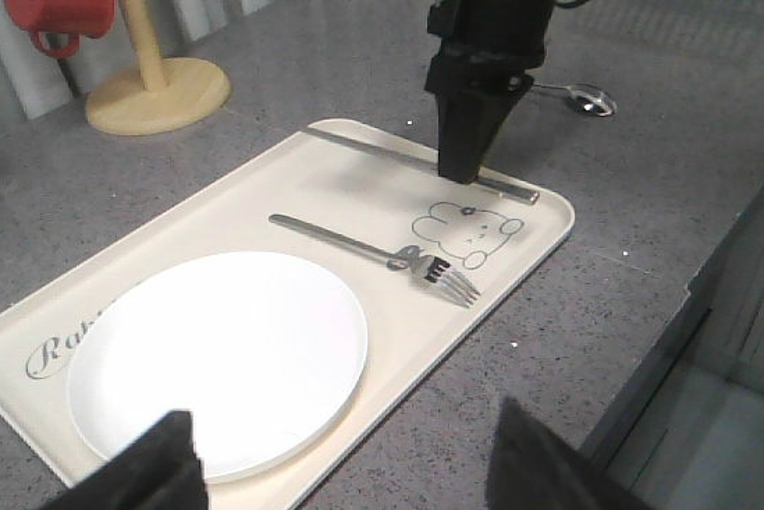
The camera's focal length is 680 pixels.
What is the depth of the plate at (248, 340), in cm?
42.4
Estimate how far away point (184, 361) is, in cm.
43.9
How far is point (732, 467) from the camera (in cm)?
125.4
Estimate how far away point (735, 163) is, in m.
0.534
